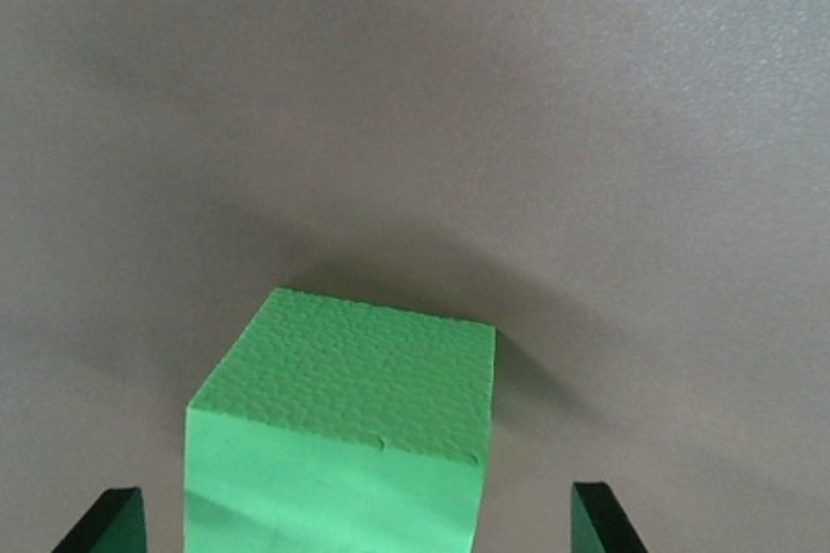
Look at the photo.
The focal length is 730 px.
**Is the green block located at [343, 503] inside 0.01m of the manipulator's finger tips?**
no

